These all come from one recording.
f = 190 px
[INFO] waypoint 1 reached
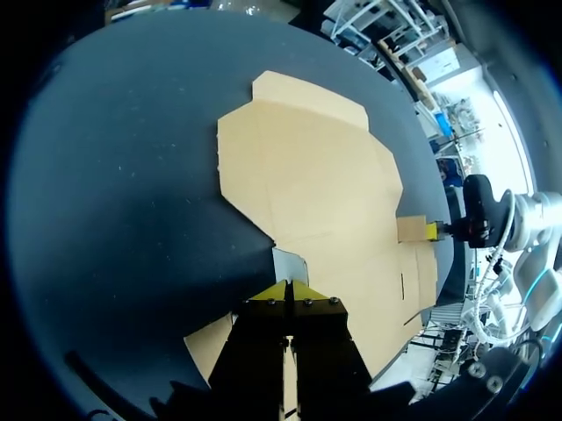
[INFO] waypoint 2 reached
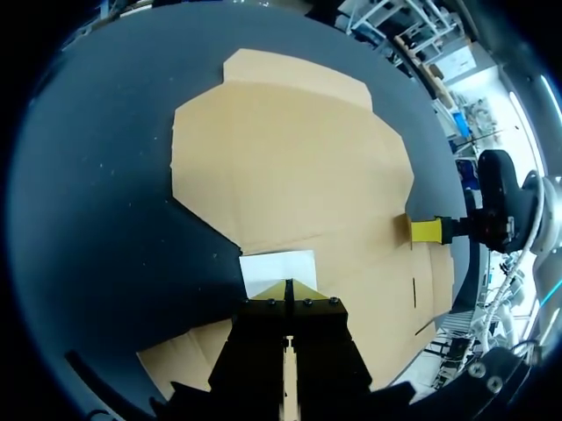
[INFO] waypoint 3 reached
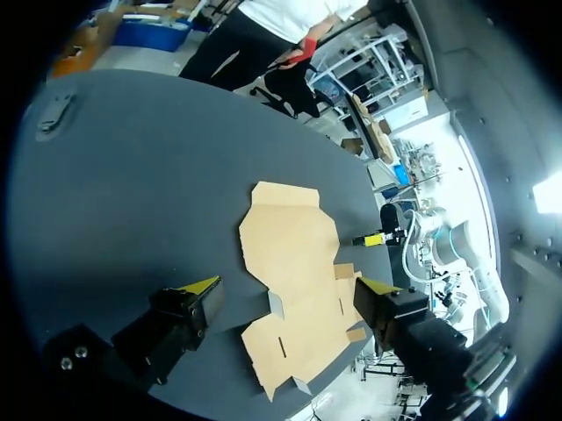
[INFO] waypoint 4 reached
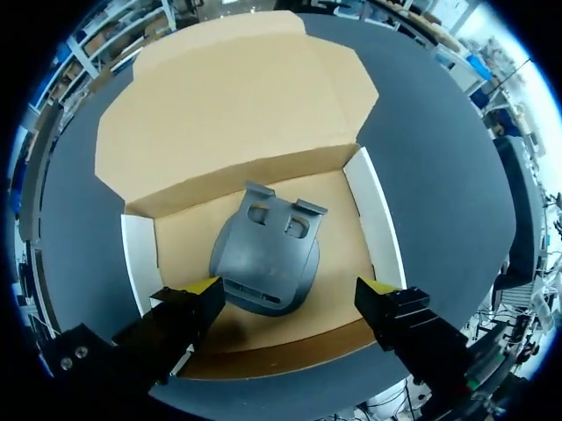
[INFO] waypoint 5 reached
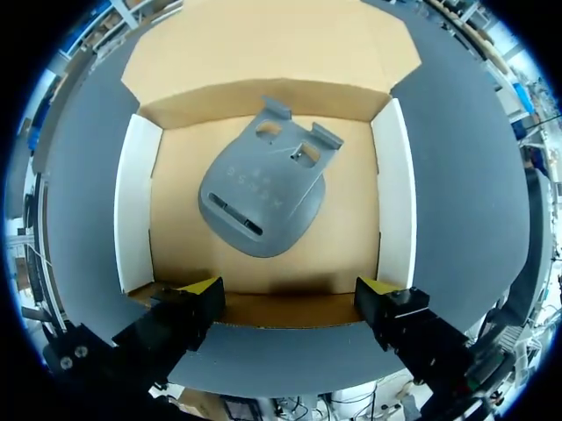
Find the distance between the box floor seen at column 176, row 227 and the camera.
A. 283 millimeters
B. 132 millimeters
B.
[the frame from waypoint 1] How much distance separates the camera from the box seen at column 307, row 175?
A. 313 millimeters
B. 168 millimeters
B.
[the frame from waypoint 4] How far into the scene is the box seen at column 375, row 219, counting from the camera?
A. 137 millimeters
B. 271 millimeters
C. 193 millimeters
A.
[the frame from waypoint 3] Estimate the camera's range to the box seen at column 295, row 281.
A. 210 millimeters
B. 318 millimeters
B.
